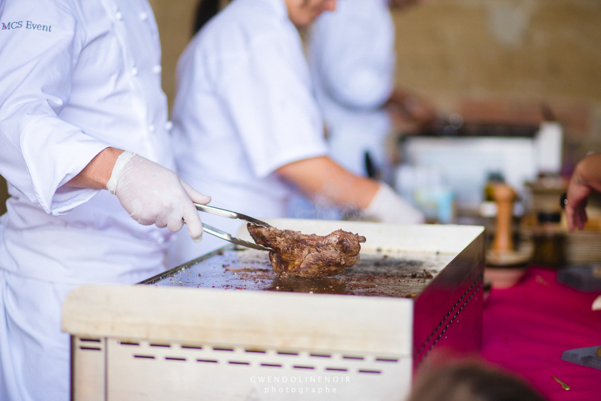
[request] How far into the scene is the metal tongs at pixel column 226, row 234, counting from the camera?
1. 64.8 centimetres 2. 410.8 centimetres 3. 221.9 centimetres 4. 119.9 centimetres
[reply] 4. 119.9 centimetres
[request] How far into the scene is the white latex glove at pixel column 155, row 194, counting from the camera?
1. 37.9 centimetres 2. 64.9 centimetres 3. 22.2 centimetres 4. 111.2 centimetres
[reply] 4. 111.2 centimetres
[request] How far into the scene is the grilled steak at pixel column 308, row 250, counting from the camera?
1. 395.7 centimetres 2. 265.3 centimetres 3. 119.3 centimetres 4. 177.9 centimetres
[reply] 3. 119.3 centimetres
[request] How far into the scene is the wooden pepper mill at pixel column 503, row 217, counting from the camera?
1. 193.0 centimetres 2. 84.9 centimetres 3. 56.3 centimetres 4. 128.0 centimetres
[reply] 1. 193.0 centimetres
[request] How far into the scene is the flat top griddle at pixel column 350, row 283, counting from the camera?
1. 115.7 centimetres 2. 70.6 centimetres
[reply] 1. 115.7 centimetres
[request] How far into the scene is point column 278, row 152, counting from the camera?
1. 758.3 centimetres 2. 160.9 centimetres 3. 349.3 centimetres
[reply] 2. 160.9 centimetres
